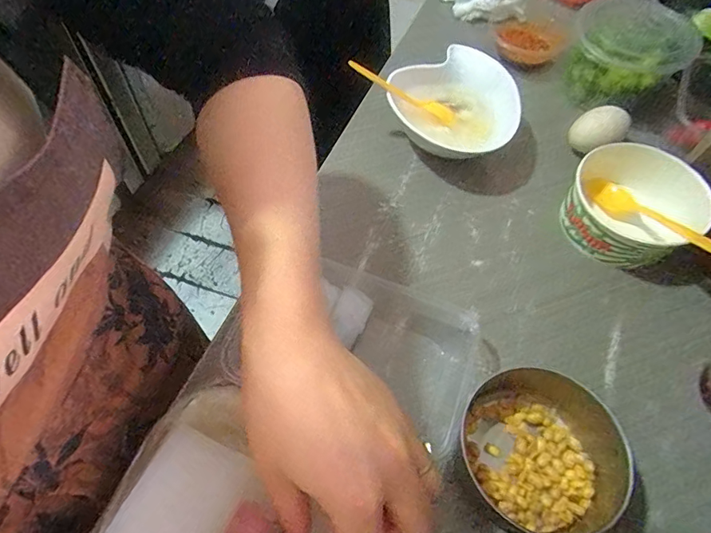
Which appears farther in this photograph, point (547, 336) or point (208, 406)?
point (547, 336)

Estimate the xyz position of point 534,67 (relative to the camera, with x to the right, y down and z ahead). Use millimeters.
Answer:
(198, -222, 538)

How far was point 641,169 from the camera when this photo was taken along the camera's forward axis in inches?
16.84

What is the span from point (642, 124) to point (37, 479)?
1.877ft

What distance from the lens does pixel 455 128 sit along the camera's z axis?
18.24 inches

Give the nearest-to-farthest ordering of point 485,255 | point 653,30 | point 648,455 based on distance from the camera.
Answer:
point 648,455
point 485,255
point 653,30

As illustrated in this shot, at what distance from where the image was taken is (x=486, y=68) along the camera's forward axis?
0.47m

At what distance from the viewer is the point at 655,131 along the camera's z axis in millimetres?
472

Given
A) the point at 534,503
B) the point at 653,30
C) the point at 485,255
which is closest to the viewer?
the point at 534,503

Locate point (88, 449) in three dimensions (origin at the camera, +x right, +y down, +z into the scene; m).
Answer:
(-0.179, 0.123, 0.300)

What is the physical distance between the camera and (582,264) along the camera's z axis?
1.372 ft

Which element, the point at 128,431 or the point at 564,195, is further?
the point at 564,195

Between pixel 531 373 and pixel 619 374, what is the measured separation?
0.10 m

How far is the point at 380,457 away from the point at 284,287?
0.09 meters

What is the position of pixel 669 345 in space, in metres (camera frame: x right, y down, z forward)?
(0.242, 0.062, 0.383)

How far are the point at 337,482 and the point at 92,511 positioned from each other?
0.24 meters

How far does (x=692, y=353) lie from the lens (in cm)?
37.6

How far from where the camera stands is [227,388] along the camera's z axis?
32.6cm

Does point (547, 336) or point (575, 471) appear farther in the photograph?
point (547, 336)

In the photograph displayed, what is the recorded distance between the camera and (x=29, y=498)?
271mm

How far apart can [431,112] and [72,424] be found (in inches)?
15.51

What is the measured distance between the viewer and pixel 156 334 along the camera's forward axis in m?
0.39

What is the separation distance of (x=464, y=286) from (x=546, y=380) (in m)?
0.10
